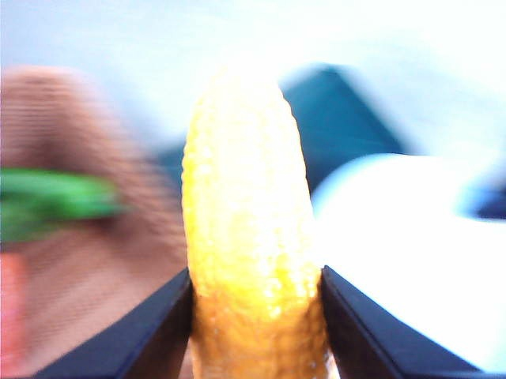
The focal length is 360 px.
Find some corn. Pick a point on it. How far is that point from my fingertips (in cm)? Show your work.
Where the fingertips would meet: pixel (261, 276), depth ≈ 12.3 cm
Corn: pixel (258, 321), depth ≈ 9.2 cm
Ahead = object depth - fingertip depth = 9.2 - 12.3 = -3.1 cm
Right of the fingertips ≈ -0.1 cm
Down from the fingertips ≈ 0.4 cm
Straight-line distance = sqrt(ahead^2 + right^2 + down^2) = sqrt((-3.1)^2 + (-0.1)^2 + 0.4^2) = 3.1 cm
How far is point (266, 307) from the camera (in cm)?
9.3
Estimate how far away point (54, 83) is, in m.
0.278
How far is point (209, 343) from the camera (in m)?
0.099
